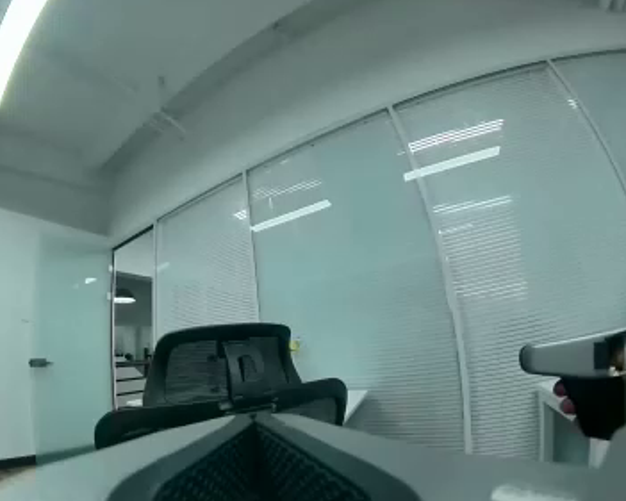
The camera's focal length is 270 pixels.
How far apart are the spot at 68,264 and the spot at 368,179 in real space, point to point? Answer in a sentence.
The straight-line distance between the spot at 68,264 and the spot at 368,179 is 293 centimeters.
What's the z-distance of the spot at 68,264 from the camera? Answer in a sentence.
From the viewpoint of this photo, the spot at 68,264 is 208 centimeters away.
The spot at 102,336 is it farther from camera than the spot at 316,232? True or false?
true
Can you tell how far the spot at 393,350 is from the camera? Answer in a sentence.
The z-distance from the camera to the spot at 393,350 is 132 centimeters.
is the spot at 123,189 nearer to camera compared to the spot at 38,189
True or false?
false
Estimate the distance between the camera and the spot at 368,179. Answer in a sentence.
The spot at 368,179 has a depth from the camera of 161 centimeters.
